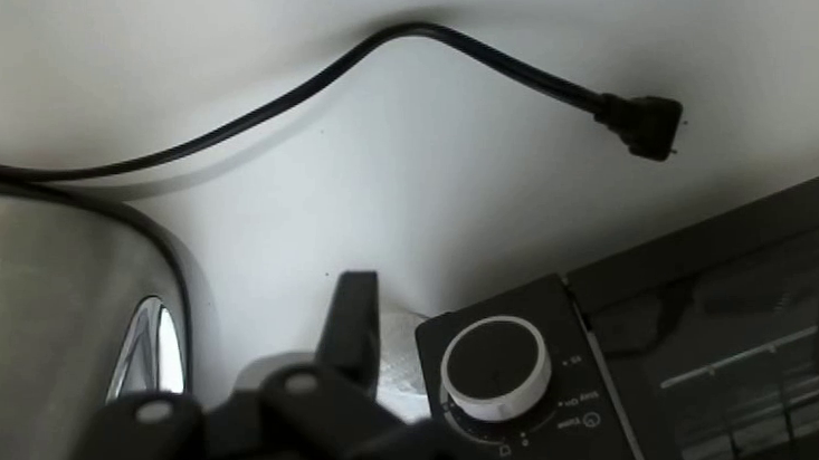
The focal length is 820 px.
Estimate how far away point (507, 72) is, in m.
0.30
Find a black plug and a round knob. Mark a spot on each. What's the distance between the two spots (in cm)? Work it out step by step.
Black plug: pixel (644, 118), depth ~ 32.2 cm
Round knob: pixel (494, 358), depth ~ 31.3 cm
Offset in the image plane ~ 11.0 cm
Depth offset = 32.2 - 31.3 = 0.9 cm
Straight-line distance = sqrt(offset in the image plane**2 + depth offset**2) = sqrt(11.0**2 + 0.9**2) = 11.0 cm
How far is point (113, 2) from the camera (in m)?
0.30
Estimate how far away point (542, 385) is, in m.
0.30
